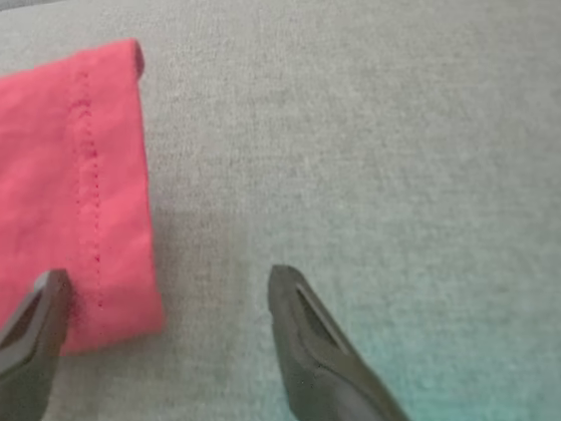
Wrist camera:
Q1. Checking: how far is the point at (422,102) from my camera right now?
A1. 16.9 centimetres.

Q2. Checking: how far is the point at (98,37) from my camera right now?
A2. 22.9 centimetres.

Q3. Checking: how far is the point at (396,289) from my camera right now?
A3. 11.9 centimetres.

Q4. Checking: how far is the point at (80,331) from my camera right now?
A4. 9.6 centimetres.

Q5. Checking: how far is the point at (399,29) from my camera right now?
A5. 20.7 centimetres.

